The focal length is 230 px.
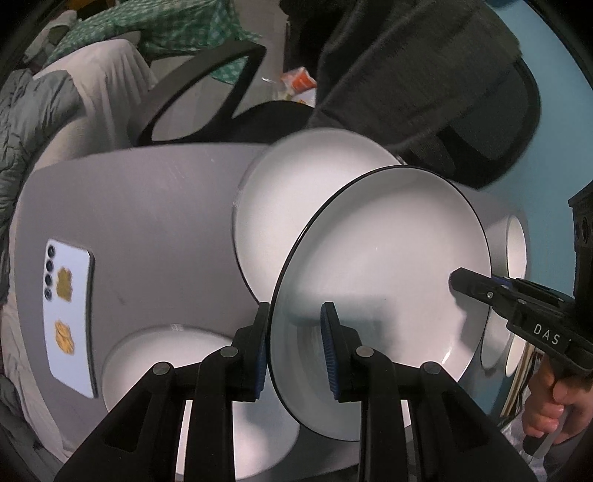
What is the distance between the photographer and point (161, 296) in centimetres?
16.4

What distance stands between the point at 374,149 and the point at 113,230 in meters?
0.246

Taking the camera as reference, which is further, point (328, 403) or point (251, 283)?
point (251, 283)

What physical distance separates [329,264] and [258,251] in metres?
0.068

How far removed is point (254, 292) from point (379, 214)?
11.0 centimetres

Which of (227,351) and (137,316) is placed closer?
(227,351)

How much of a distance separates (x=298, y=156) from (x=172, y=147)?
11.6 cm

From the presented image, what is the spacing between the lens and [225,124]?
390 millimetres

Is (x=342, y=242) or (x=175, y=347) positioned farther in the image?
(x=175, y=347)

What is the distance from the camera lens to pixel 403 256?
0.144m

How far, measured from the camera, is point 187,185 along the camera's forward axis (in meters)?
0.173

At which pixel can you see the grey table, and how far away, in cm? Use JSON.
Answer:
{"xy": [156, 223], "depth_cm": 16.5}

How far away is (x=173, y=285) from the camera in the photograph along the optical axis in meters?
0.167

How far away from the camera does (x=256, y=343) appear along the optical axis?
0.274 feet

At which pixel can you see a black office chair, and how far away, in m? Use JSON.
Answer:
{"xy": [208, 85], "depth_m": 0.811}

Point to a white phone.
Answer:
[69,315]

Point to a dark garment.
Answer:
(426,74)

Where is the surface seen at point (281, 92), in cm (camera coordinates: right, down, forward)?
(-6.2, -69.6, 82.8)

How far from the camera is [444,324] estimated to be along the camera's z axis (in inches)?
5.99

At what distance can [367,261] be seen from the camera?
13.5cm

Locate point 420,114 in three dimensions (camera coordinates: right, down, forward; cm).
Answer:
(22.6, -24.6, 31.0)
